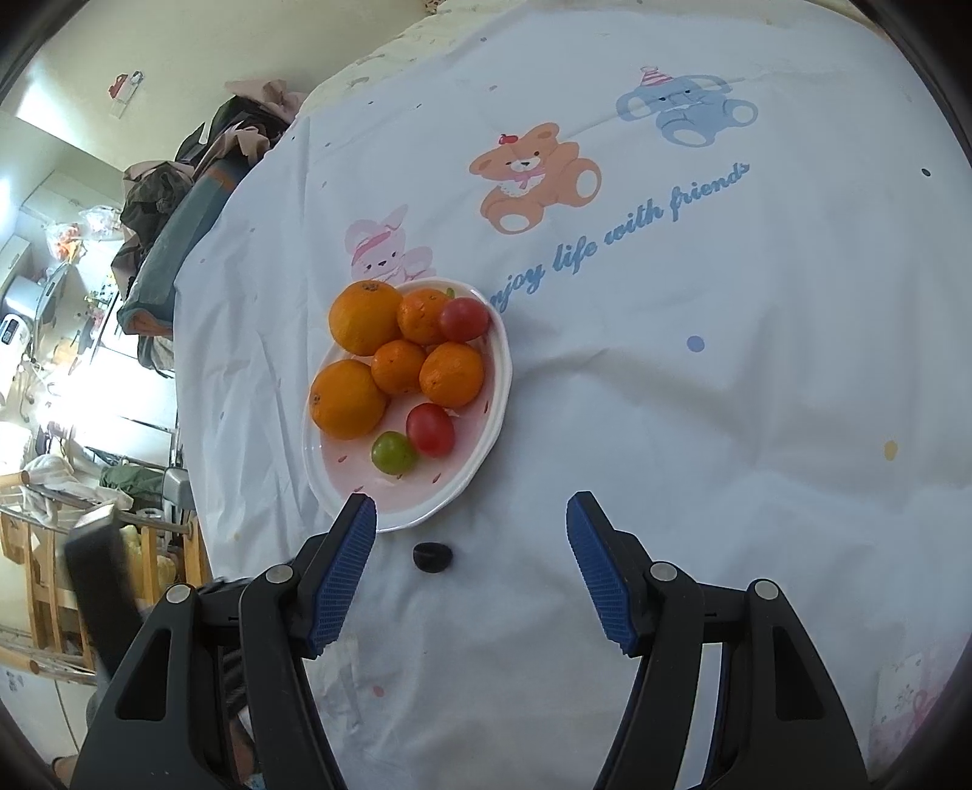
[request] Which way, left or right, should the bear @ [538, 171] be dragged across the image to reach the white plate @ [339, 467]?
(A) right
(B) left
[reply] B
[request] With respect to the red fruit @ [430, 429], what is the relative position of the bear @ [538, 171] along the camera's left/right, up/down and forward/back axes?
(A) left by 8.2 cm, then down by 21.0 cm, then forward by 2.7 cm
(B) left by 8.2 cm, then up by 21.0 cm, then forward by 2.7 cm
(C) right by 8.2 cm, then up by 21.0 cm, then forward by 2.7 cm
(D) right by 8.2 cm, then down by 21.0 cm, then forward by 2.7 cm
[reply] C
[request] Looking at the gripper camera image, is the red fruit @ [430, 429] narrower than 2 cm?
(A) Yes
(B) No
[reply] B
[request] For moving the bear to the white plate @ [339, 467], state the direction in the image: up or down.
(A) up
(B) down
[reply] B
